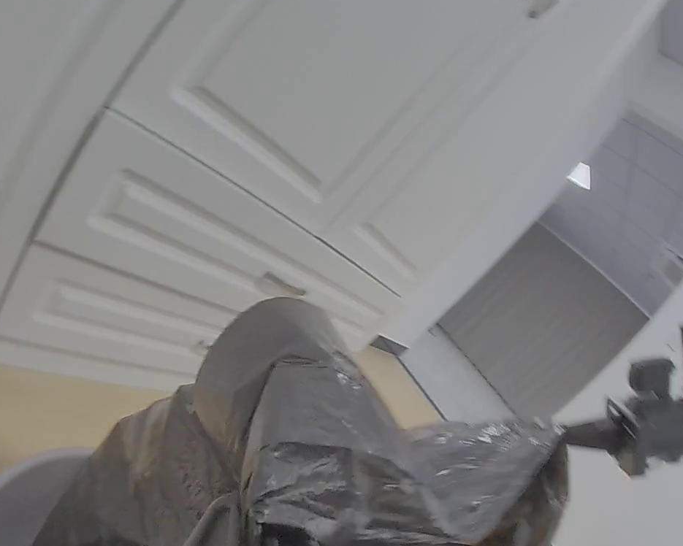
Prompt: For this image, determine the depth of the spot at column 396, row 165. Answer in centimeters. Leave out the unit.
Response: 64.9

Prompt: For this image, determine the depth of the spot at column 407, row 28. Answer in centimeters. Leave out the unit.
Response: 49.0

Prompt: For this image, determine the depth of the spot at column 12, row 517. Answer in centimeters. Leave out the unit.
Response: 19.6

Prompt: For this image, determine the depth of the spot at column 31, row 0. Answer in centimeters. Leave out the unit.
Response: 22.9

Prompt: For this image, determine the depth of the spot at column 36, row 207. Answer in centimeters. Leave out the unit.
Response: 34.4

